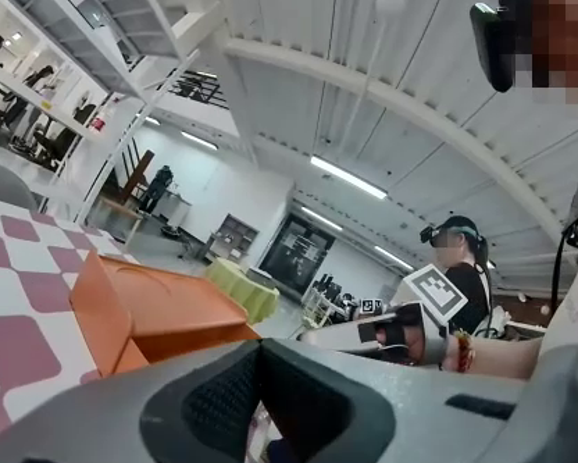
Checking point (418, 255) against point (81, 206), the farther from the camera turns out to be point (418, 255).
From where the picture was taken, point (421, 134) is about 212 cm away.
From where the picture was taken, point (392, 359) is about 19 cm away.
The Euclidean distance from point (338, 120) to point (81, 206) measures 295 cm.
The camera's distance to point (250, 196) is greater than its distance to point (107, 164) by 336 cm.
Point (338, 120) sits 265 cm from the camera.
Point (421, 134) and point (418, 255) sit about 361 cm from each other.
